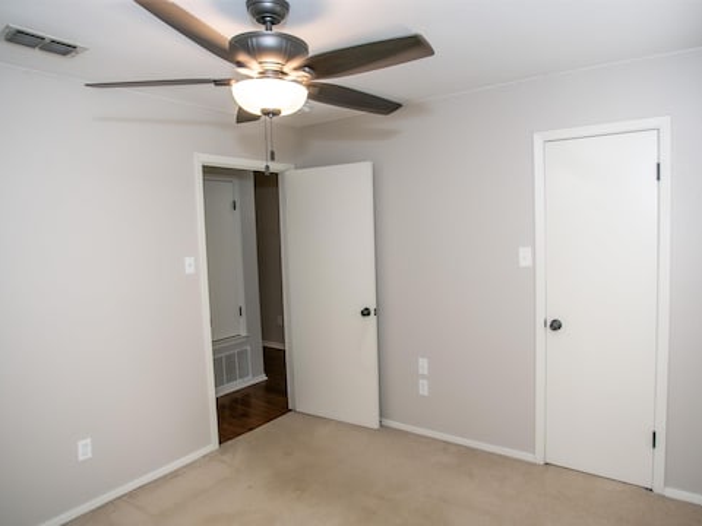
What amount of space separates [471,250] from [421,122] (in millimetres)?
957

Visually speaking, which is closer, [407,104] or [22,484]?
[22,484]

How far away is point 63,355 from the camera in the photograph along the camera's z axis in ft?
8.46

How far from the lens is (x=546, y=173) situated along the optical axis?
105 inches

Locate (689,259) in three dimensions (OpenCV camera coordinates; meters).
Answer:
(1.75, -0.02, 2.25)

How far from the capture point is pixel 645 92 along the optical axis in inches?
91.4

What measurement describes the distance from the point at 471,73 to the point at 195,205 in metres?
1.95

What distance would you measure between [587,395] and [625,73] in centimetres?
182

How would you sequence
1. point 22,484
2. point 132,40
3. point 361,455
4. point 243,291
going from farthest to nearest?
point 243,291
point 361,455
point 22,484
point 132,40

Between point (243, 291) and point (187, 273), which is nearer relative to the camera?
point (187, 273)

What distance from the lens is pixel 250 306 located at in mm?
4813

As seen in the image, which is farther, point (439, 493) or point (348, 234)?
point (348, 234)

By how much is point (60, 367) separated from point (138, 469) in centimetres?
81

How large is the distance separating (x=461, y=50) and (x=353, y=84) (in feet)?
2.37

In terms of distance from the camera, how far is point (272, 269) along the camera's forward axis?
5926mm

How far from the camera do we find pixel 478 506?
2435mm

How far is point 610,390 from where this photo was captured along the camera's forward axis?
2.54 meters

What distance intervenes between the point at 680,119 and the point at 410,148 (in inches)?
63.4

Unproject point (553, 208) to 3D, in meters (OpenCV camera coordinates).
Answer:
(1.21, -0.33, 2.65)

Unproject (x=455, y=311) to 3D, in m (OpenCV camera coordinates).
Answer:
(0.72, 0.33, 3.10)

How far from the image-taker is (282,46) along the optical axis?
1.43m

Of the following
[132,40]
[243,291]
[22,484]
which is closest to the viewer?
[132,40]

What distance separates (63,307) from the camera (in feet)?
8.44
